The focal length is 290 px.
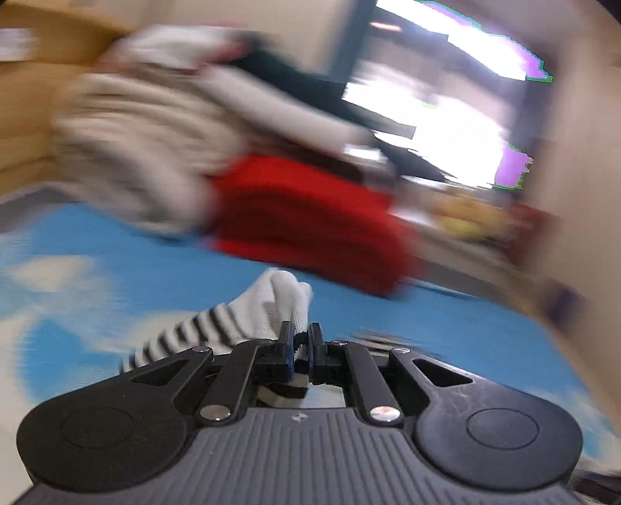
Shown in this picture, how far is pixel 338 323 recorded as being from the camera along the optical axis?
1.962 ft

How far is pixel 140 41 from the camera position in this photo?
0.584m

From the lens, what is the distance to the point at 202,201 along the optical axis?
0.670 m

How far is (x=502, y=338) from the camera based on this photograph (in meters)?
0.760

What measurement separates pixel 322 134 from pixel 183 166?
36.2 cm

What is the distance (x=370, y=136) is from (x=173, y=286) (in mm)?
677

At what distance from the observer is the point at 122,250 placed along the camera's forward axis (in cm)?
53.7

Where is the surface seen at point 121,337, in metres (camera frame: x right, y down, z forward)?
(-0.268, 0.117, 0.357)

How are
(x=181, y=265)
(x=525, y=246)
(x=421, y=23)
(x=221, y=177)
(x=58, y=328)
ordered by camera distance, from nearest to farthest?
(x=58, y=328) → (x=181, y=265) → (x=221, y=177) → (x=525, y=246) → (x=421, y=23)

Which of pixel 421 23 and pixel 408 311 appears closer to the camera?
pixel 408 311

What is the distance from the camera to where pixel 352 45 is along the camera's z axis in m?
1.370

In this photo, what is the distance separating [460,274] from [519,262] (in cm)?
41.3

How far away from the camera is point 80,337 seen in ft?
1.037

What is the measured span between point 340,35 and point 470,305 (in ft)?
5.338

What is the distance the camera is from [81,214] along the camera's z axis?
1.898 feet

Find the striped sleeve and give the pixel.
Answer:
(217, 330)

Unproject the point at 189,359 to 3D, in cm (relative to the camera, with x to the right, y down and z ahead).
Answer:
(-3.7, 3.3, 8.6)

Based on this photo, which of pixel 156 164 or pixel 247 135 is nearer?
pixel 156 164
